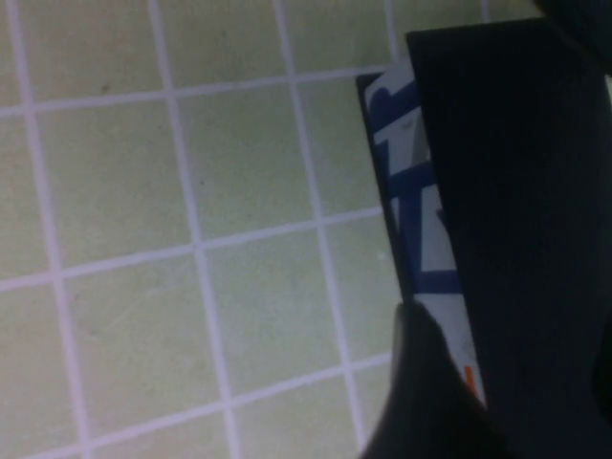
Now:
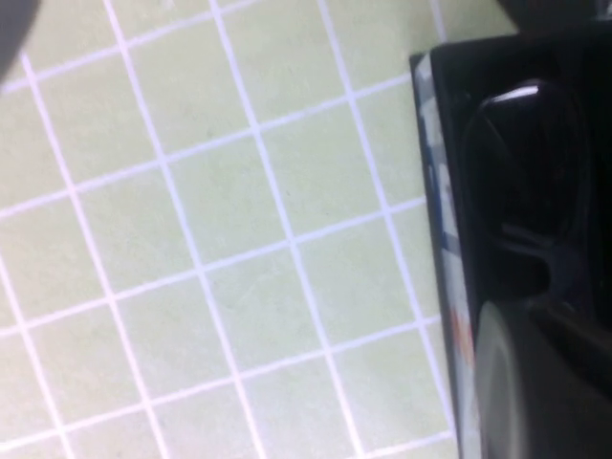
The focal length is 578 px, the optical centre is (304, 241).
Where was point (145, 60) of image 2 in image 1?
out of view
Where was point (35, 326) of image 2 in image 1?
out of view
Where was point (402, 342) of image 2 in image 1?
[324, 394]
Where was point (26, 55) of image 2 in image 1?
out of view
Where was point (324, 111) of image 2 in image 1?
[259, 90]
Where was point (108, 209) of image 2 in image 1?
out of view
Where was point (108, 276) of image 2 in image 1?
out of view
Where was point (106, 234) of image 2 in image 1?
out of view
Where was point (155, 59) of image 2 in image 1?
out of view
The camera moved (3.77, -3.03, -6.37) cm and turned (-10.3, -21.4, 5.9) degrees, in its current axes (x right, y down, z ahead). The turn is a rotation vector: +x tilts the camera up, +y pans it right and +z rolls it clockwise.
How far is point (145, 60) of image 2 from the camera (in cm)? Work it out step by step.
Match in image 1: out of view, so can't triangulate
Depth ≈ 23.2 cm
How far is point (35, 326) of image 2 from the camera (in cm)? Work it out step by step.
Match in image 1: out of view, so can't triangulate
Depth ≈ 24.6 cm
